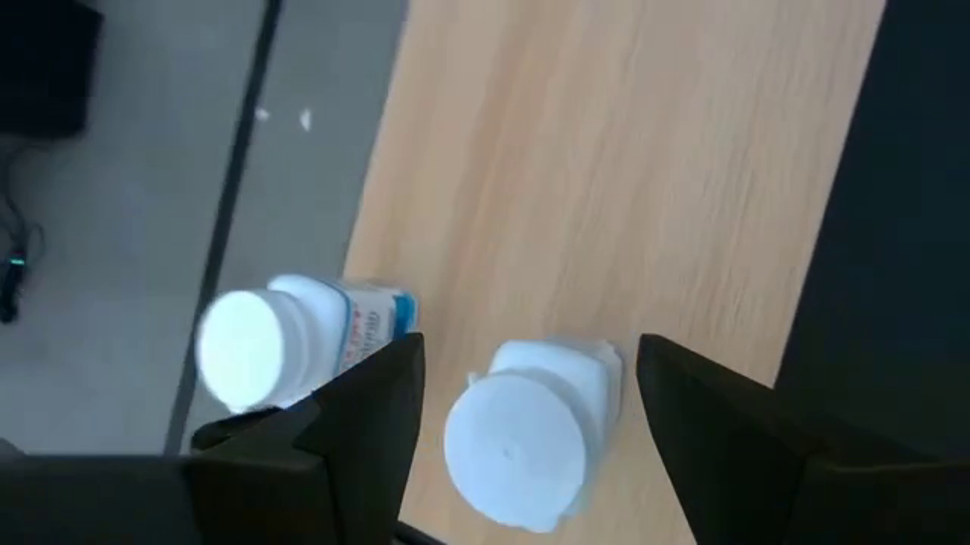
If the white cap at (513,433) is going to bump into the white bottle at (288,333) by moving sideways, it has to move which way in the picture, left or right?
left
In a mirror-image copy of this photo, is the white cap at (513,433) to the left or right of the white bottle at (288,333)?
left
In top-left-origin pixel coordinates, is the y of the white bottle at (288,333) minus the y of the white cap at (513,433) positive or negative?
negative
